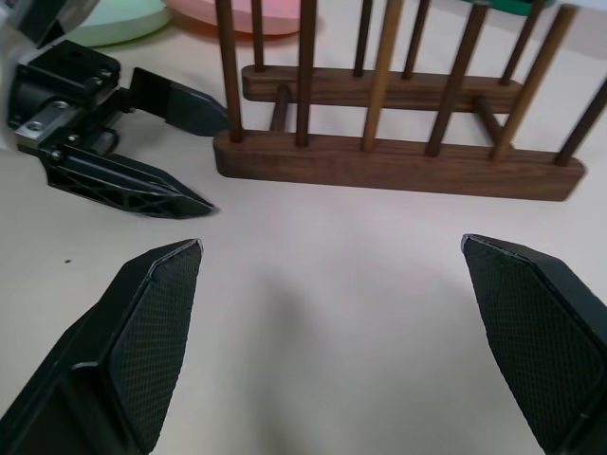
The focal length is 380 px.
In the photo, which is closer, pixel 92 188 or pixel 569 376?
pixel 569 376

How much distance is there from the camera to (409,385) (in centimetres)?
13.3

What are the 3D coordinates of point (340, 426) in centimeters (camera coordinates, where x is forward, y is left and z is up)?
(12.5, -1.4, -6.7)

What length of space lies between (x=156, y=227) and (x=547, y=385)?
164 mm

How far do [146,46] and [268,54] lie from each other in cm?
11.2

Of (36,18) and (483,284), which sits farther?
(36,18)

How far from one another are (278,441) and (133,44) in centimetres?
35.6

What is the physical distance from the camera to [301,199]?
20.1 cm

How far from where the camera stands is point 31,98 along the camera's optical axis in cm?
17.2

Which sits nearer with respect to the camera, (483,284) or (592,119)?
(483,284)

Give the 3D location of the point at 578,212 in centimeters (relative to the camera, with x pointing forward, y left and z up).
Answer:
(20.2, -15.3, 0.7)

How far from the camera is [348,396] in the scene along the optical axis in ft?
0.434

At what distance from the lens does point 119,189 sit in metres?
0.174

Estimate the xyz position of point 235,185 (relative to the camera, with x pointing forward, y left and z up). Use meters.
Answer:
(0.207, 0.034, 0.023)

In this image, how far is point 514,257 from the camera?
0.079 metres

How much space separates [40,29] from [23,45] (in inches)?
0.72

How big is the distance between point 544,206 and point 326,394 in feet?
0.533

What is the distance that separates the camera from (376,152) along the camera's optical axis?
20.9cm

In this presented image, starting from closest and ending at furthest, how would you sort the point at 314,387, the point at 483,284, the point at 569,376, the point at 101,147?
1. the point at 569,376
2. the point at 483,284
3. the point at 314,387
4. the point at 101,147

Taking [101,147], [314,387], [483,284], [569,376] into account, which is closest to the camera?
[569,376]

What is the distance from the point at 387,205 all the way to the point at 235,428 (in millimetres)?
130

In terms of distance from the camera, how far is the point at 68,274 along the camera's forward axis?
0.162 metres

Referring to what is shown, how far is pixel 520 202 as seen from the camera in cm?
20.8
